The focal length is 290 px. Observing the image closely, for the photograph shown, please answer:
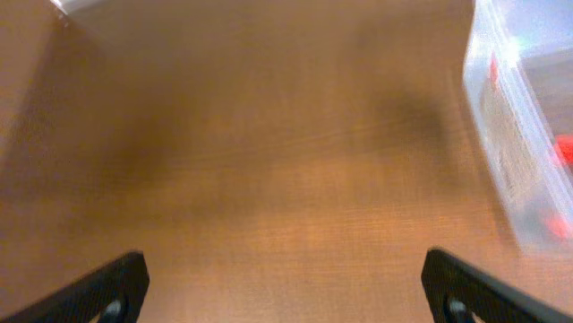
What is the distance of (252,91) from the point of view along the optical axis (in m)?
0.336

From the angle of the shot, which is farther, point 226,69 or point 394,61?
point 226,69

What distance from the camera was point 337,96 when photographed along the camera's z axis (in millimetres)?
296

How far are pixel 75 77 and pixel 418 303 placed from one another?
0.570m

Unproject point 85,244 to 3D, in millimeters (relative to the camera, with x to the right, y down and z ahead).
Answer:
(-235, 96, 334)

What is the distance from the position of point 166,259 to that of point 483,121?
31.2cm

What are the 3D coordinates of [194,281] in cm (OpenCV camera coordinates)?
(-8.8, 11.2, 27.3)

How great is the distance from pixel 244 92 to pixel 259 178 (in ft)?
0.363

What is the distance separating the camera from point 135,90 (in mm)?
408

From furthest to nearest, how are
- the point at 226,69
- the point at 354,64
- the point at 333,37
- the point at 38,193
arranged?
1. the point at 38,193
2. the point at 226,69
3. the point at 333,37
4. the point at 354,64

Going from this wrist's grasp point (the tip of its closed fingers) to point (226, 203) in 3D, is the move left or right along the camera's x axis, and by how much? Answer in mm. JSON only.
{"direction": "left", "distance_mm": 61}

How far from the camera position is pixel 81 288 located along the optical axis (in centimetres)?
6.7

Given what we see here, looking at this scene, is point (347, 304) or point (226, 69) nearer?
point (347, 304)

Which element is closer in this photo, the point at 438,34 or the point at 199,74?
the point at 438,34

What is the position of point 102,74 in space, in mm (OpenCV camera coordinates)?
(-290, -136, 450)

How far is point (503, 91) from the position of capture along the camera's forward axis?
0.510ft

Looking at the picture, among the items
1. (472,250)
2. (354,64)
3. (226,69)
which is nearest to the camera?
(472,250)

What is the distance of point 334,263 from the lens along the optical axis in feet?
0.784

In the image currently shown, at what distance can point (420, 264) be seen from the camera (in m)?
0.219

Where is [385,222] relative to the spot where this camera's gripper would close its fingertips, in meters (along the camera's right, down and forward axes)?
(0.081, 0.015, 0.142)

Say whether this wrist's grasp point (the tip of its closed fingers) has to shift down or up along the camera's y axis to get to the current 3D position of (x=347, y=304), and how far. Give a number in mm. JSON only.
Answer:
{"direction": "down", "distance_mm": 77}

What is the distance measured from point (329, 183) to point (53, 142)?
423mm

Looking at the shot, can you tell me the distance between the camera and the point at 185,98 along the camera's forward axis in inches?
14.49

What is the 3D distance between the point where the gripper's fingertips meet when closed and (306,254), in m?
0.161

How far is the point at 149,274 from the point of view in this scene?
0.956ft

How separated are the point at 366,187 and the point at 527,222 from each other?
114 millimetres

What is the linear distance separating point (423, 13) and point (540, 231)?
0.227 metres
